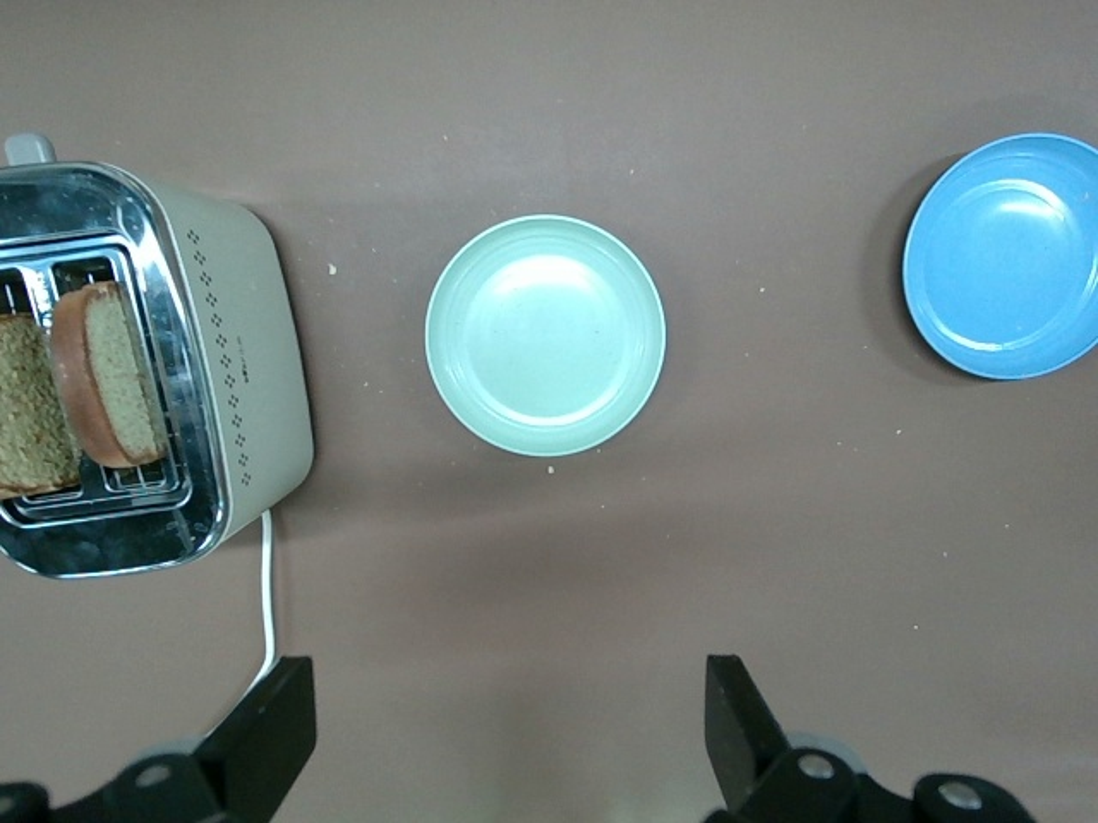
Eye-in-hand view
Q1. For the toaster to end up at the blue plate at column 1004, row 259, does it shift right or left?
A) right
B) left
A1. A) right

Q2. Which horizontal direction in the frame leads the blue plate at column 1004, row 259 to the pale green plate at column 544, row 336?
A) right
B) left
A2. B) left

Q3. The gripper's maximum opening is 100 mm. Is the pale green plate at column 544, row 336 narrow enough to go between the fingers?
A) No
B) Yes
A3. A) No

